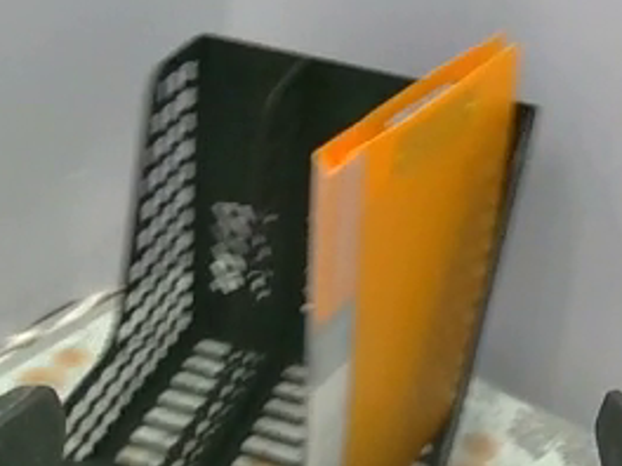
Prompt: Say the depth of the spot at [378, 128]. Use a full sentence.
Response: From the lens, the spot at [378, 128] is about 45.7 centimeters away.

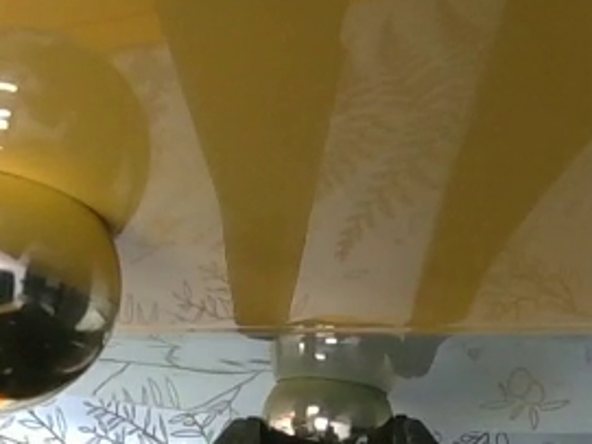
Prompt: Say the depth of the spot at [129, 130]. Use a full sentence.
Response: From the lens, the spot at [129, 130] is about 6.9 centimeters away.

